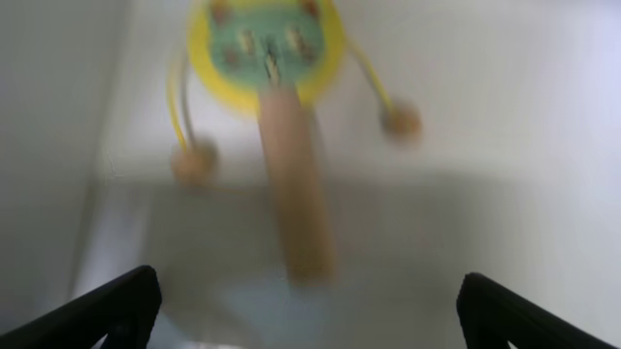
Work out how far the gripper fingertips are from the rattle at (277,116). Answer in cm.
5.4

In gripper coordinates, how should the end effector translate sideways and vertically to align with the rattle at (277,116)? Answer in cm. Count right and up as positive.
[-1.2, 4.0]

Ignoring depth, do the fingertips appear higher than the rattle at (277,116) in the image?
no

